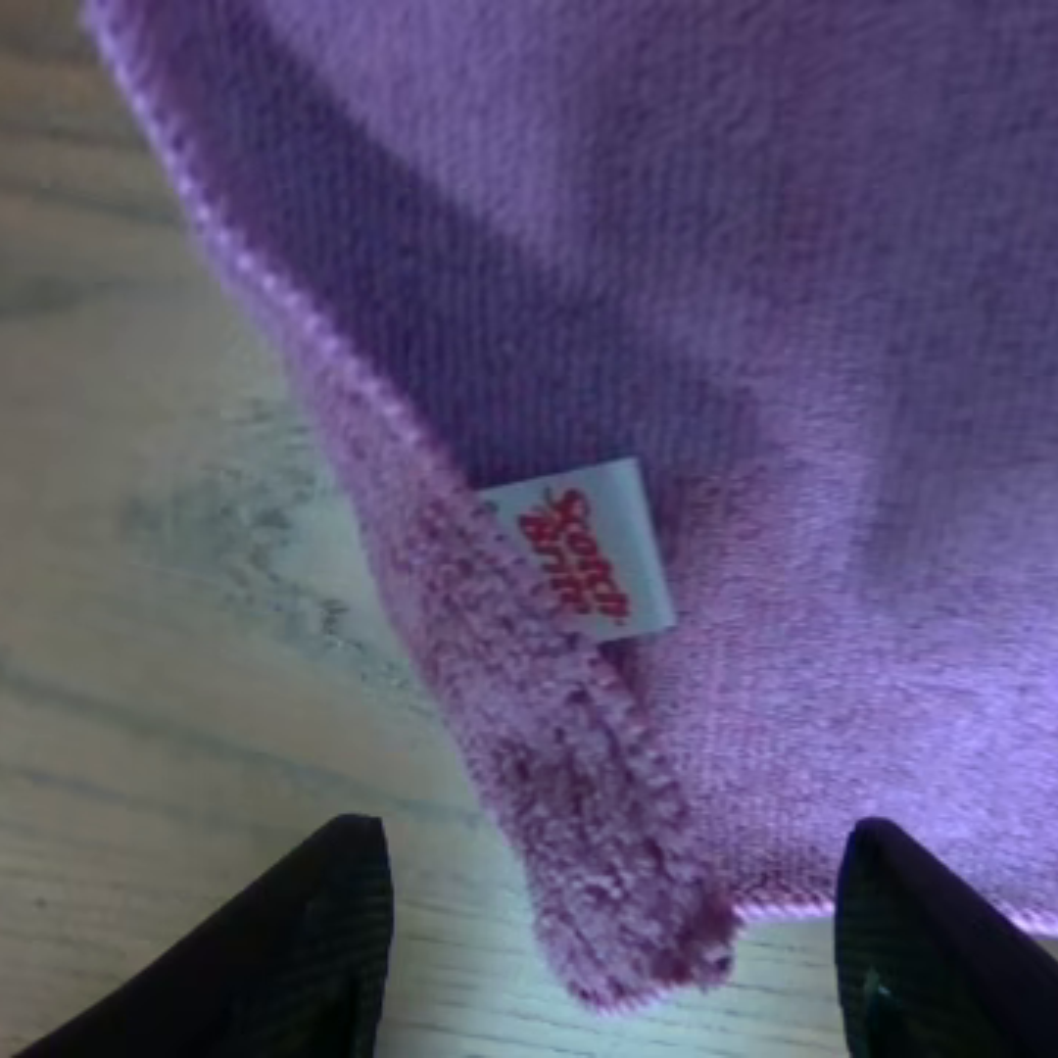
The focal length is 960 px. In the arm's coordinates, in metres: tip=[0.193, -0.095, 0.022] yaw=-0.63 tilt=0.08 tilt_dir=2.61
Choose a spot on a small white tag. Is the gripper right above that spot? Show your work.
Small white tag: at (574, 515)
Spot straight below the gripper: (600, 826)
Offset right in the image ≈ -0.006 m
Offset up in the image ≈ 0.023 m
Image right, in the arm's axes = (cos(yaw), sin(yaw)) = (cos(-0.63), sin(-0.63)) = (0.808, -0.589)
Image up, in the arm's axes = (-sin(yaw), cos(yaw)) = (0.589, 0.808)
Move = offset right · image right + offset up · image up = -0.006 · (0.808, -0.589) + 0.023 · (0.589, 0.808) = (0.009, 0.022) m
New position = tip + move = (0.193, -0.095) + (0.009, 0.022) = (0.202, -0.073) m
Distance to move = √(0.009² + 0.022²) = 0.024 m
Lined up (within 0.02 m)? 0.024 ≥ 0.02, so no
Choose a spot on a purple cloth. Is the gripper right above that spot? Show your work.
Purple cloth: at (1024, 289)
Spot straight below the gripper: (600, 826)
Offset right in the image ≈ 0.042 m
Offset up in the image ≈ 0.051 m
Image right, in the arm's axes = (cos(yaw), sin(yaw)) = (cos(-0.63), sin(-0.63)) = (0.808, -0.589)
Image up, in the arm's axes = (-sin(yaw), cos(yaw)) = (0.589, 0.808)
Move = offset right · image right + offset up · image up = 0.042 · (0.808, -0.589) + 0.051 · (0.589, 0.808) = (0.064, 0.016) m
New position = tip + move = (0.193, -0.095) + (0.064, 0.016) = (0.257, -0.079) m
Distance to move = √(0.064² + 0.016²) = 0.066 m
Lined up (within 0.02 m)? 0.066 ≥ 0.02, so no
